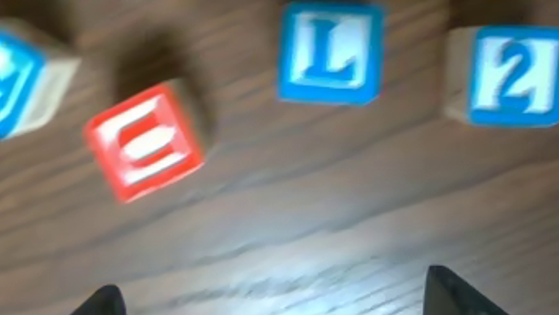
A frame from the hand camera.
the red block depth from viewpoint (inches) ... 6.8
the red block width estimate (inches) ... 1.4
